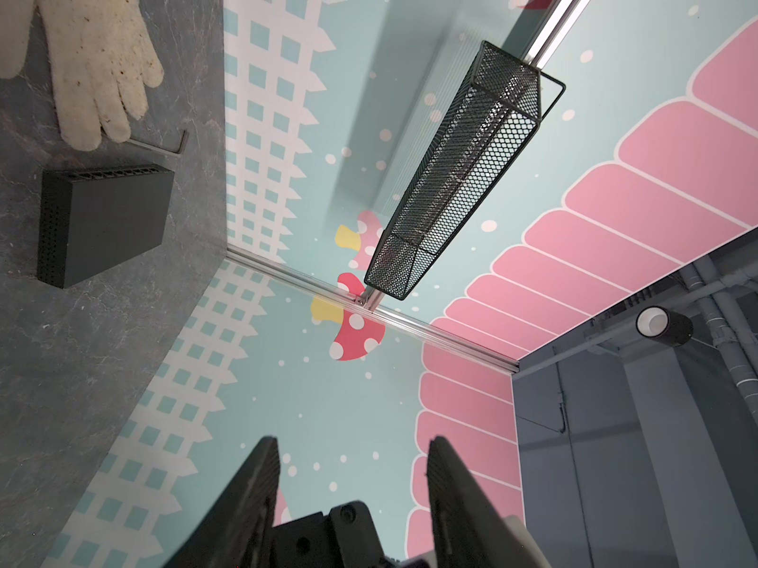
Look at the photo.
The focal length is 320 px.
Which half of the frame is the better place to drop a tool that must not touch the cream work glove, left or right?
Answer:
Right
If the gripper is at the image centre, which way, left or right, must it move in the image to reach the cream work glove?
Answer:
Left
